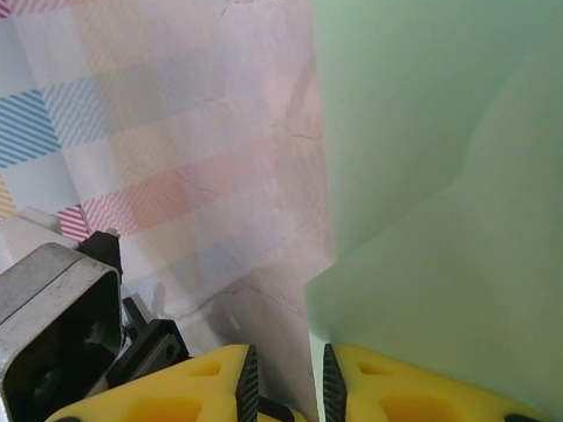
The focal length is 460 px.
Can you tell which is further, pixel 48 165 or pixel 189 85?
pixel 48 165

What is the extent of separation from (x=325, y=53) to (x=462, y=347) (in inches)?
2.00

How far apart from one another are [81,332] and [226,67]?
0.09m

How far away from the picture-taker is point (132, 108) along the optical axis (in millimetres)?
197

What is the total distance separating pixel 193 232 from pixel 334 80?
12.8cm

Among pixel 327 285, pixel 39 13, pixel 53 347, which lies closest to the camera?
pixel 327 285

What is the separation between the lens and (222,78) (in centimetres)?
11.3

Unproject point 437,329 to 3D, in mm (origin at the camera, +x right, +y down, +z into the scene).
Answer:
(25, 19, 73)

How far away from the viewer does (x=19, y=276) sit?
12.2 cm

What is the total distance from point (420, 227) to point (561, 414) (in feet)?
0.10

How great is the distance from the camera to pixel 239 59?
0.10 meters

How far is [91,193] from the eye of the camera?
452 millimetres

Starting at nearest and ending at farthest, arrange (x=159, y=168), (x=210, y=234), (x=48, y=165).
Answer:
(x=210, y=234) < (x=159, y=168) < (x=48, y=165)

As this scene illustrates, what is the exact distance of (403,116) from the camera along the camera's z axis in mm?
65

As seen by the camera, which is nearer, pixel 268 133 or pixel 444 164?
pixel 444 164

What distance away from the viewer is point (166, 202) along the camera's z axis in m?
0.21

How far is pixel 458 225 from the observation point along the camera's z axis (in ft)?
0.21

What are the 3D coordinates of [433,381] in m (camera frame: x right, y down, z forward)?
(0.024, 0.027, 0.073)

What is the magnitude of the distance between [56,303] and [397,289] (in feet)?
0.29

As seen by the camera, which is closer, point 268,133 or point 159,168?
point 268,133

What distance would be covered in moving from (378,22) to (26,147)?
0.63 metres

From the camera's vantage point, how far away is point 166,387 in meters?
0.07

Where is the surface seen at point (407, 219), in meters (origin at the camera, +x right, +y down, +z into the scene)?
(0.019, 0.001, 0.071)
